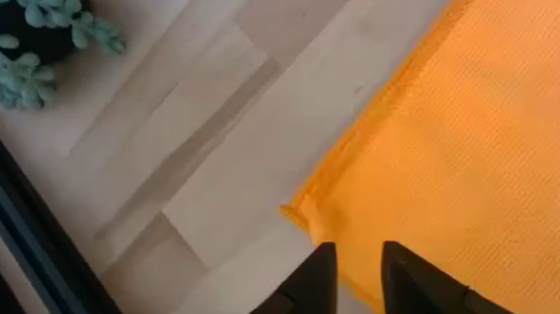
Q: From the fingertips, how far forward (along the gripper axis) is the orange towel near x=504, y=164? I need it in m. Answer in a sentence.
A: The remaining forward travel before the fingers are even with the orange towel near x=504, y=164 is 0.067 metres.
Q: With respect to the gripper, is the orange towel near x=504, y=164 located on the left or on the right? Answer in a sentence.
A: Horizontally, the orange towel near x=504, y=164 is offset from the gripper to the right.
